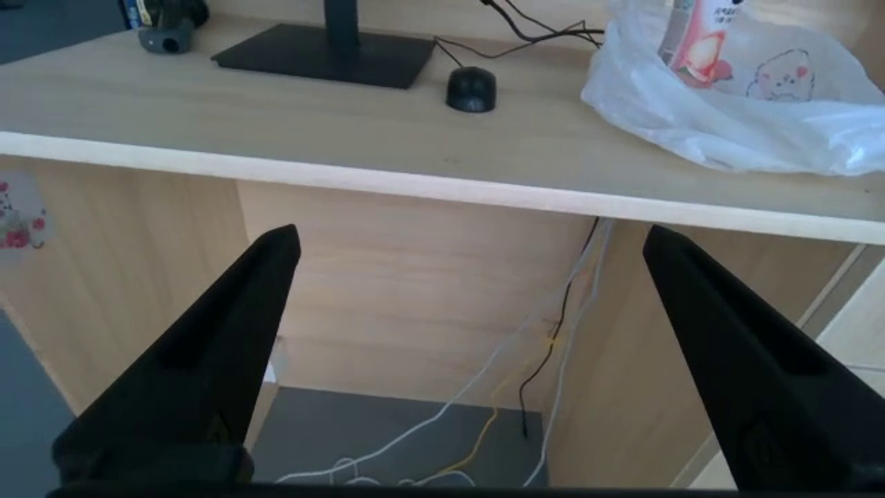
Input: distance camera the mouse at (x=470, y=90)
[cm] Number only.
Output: 43.3
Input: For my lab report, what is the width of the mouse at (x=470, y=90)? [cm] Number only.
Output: 4.7
